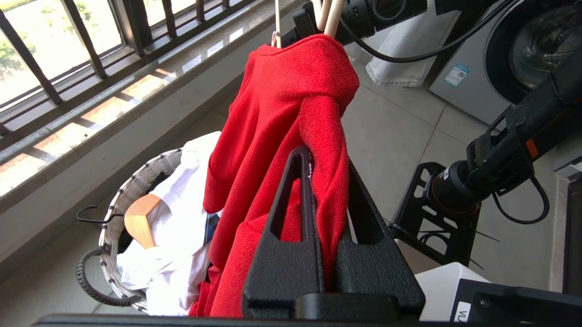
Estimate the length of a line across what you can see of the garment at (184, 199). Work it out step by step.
True size ≈ 39.1 cm
Edges: (147, 302), (209, 133)
Size in pixels = sqrt((209 - 147)^2 + (302 - 133)^2) = 180 px
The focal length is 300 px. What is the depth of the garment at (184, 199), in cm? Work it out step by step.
Depth = focal length * true size / size in pixels = 300 * 39.1 / 180 = 65.2 cm
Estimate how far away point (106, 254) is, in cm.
60.4
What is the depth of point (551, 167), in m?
1.379
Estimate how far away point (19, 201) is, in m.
0.715
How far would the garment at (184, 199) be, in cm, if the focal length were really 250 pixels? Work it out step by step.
Depth = focal length * true size / size in pixels = 250 * 39.1 / 180 = 54.3 cm
